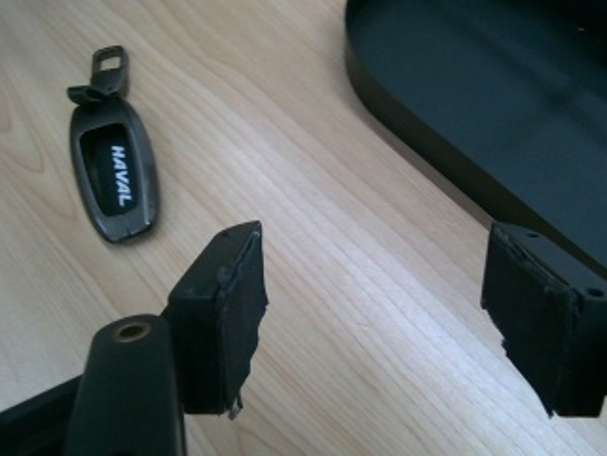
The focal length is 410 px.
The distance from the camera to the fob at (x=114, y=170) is 230 mm.
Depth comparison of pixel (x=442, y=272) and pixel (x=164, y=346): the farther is pixel (x=442, y=272).
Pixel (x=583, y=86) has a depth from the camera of 245 mm.
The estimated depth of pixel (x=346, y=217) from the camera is 224 mm.
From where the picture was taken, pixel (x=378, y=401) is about 189 mm away.
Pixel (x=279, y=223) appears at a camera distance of 226 mm.
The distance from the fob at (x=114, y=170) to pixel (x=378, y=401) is 181 mm.
